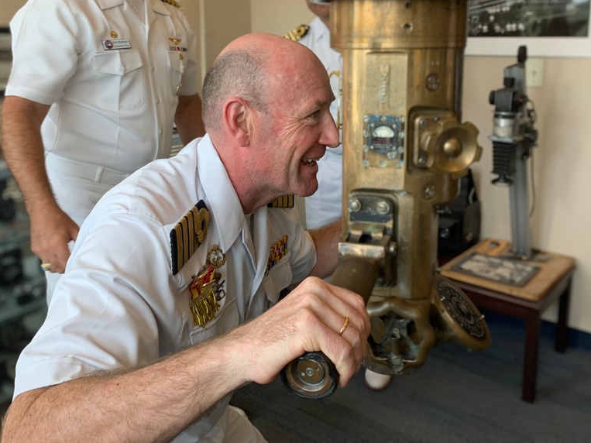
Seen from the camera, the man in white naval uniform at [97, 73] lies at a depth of 6 ft.
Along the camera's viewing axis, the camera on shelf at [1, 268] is 8 ft out.
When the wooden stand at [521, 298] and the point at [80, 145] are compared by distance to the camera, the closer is the point at [80, 145].
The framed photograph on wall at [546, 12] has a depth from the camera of 10 ft.
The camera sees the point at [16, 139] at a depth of 6 ft.
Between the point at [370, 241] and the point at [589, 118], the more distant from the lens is the point at [589, 118].
